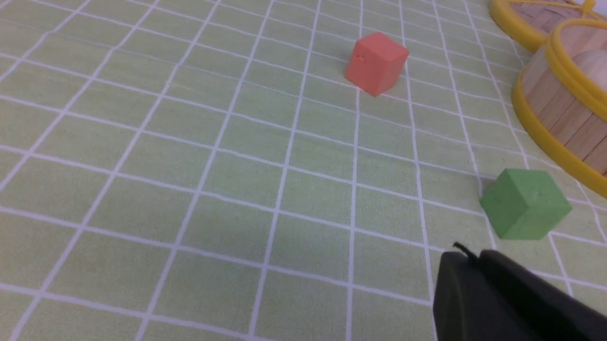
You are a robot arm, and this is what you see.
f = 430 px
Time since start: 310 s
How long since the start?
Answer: 310 s
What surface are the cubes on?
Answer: A greenish surface with pale grid lines
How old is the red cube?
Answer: Can't tell from the photo
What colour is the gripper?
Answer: Black
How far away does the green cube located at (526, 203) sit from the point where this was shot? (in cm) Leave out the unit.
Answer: 26.8
